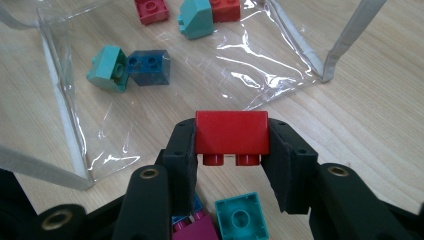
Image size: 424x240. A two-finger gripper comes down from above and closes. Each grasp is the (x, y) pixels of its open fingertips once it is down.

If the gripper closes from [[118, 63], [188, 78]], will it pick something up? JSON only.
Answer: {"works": false, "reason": "blocked"}

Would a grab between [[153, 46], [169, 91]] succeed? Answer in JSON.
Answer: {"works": true}

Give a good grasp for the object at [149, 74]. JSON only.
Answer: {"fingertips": [[144, 105], [160, 39]]}

